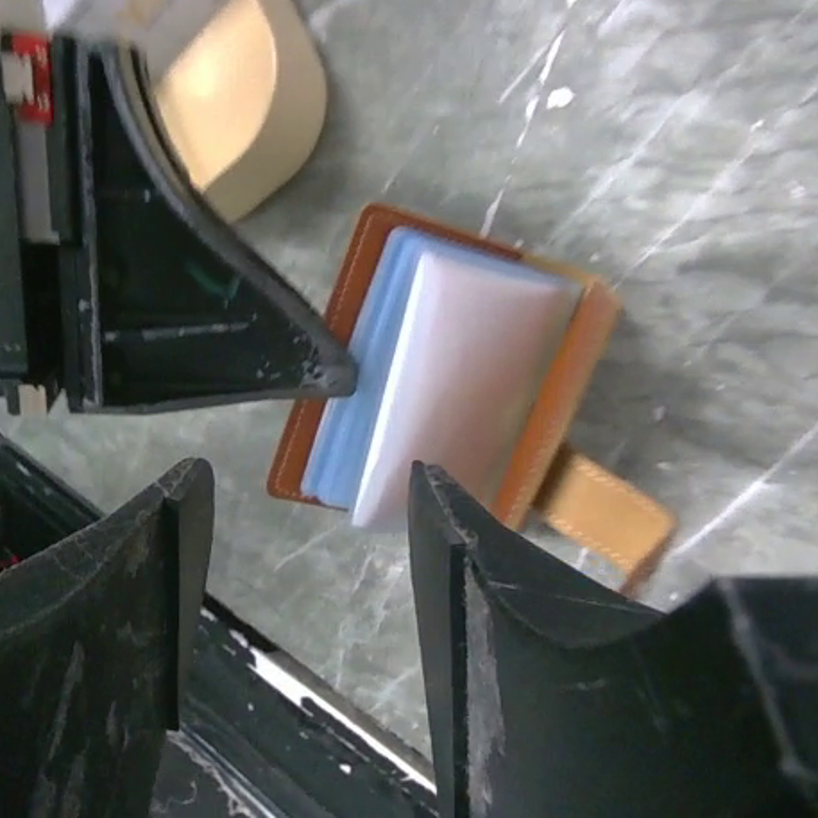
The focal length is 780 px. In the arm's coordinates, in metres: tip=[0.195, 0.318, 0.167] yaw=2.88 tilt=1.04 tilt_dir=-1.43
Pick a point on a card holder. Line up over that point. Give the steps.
Card holder: at (561, 485)
Going straight down, the gripper lands at: (520, 459)
Offset right in the picture: about 0.011 m
Offset up in the picture: about -0.007 m
Picture right, in the arm's axes = (cos(yaw), sin(yaw)) = (cos(2.88), sin(2.88)) = (-0.966, 0.259)
Picture up, in the arm's axes = (-sin(yaw), cos(yaw)) = (-0.259, -0.966)
Move = offset right * picture right + offset up * picture up = 0.011 * (-0.966, 0.259) + (-0.007) * (-0.259, -0.966) = (-0.009, 0.010) m
New position = tip + move = (0.195, 0.318) + (-0.009, 0.010) = (0.186, 0.328) m
Length of the move = sqrt((-0.009)^2 + 0.010^2) = 0.013 m
Lined up before the move (within 0.02 m)? 0.013 < 0.02, so yes
